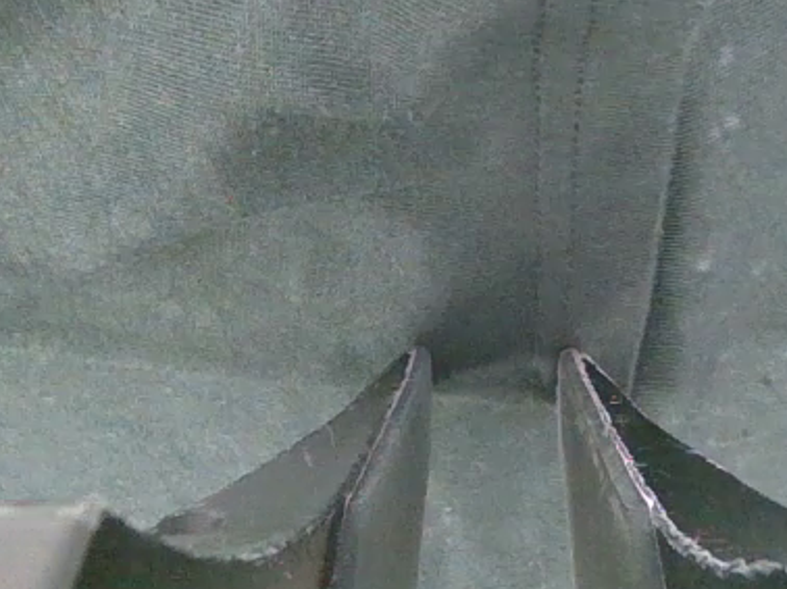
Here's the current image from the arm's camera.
Operator: Horizontal alignment with the cloth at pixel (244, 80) requires moving which way, left or right?
Robot: left
Operator: how far do I still have to push forward to be even with the cloth
I need it in m. Just the number.
Robot: 0.015
